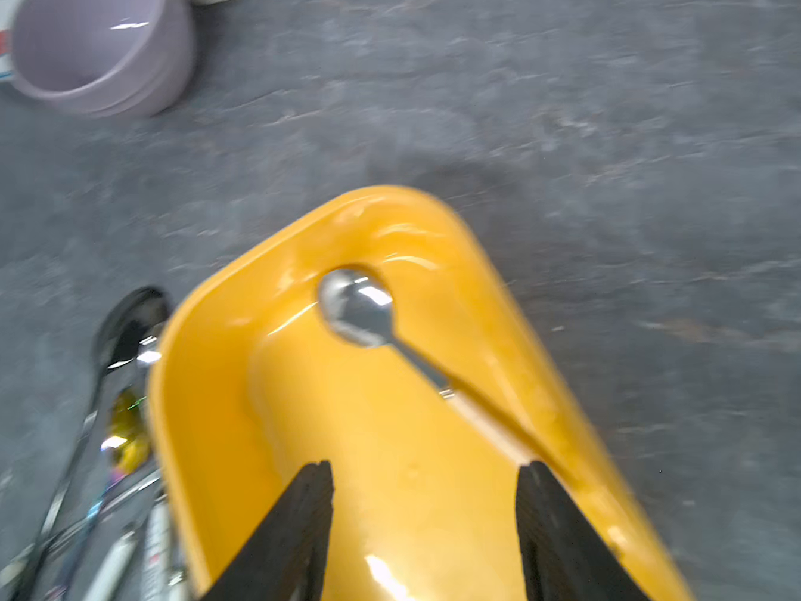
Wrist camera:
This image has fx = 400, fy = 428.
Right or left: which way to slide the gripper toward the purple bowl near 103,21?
left
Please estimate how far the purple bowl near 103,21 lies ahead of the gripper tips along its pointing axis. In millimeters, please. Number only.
271
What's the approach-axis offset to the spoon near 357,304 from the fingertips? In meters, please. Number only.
0.132
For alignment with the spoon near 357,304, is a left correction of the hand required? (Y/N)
Y
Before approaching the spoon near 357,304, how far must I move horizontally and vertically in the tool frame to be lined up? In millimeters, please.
40 to the left, 40 down
